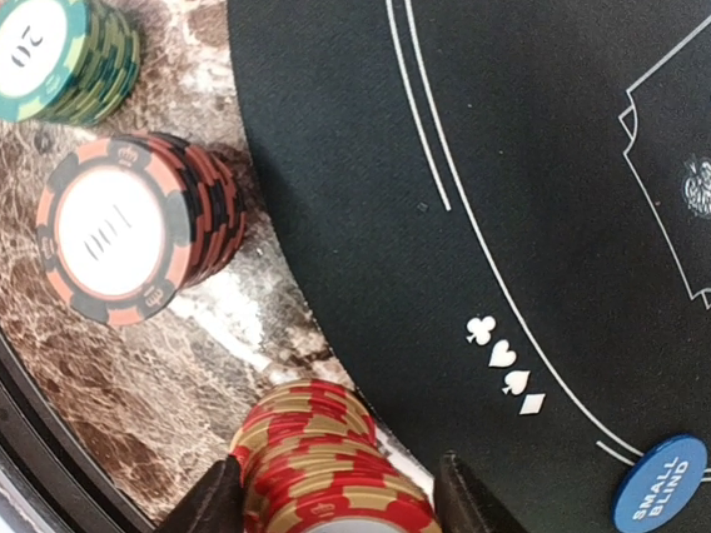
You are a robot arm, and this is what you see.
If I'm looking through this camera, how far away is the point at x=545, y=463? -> about 12.7 centimeters
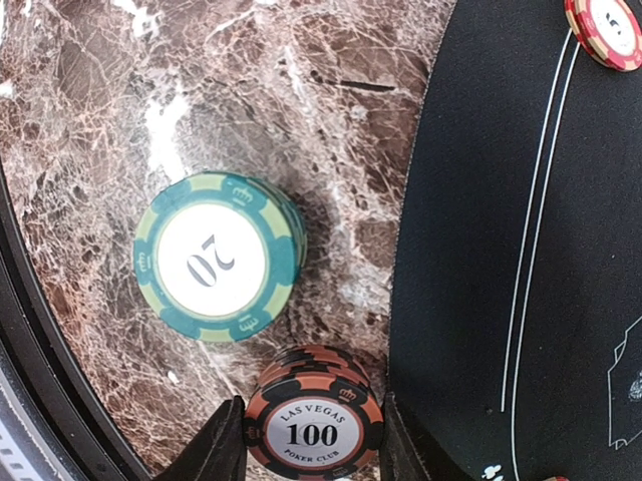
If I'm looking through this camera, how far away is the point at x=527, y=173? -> about 9.9 centimeters
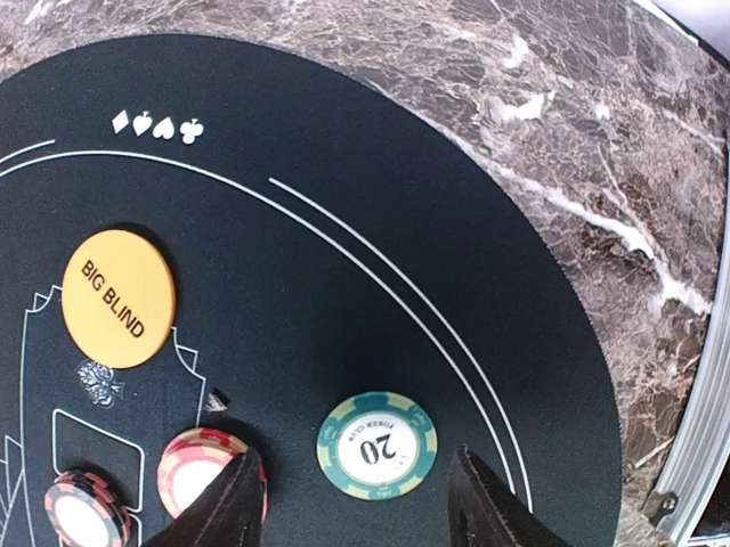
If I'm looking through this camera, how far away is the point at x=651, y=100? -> about 13.2 centimeters
